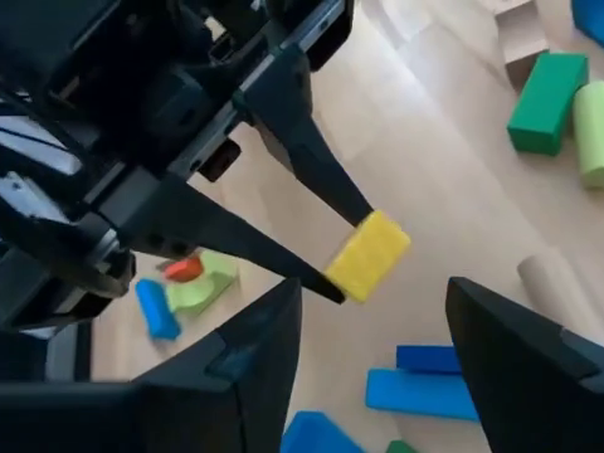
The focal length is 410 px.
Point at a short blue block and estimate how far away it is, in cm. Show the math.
Position in the image: (407, 391)
Edge pixels: (421, 414), (426, 374)
Size in pixels = sqrt((426 - 421)^2 + (414 - 374)^2) = 40 px
True size ≈ 2.3 cm
Depth = focal length * true size / size in pixels = 410 * 2.3 / 40 = 23.6 cm
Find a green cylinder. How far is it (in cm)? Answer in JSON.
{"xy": [602, 123], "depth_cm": 24.1}
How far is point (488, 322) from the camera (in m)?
0.087
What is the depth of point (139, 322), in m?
0.449
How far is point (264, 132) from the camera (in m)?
0.161
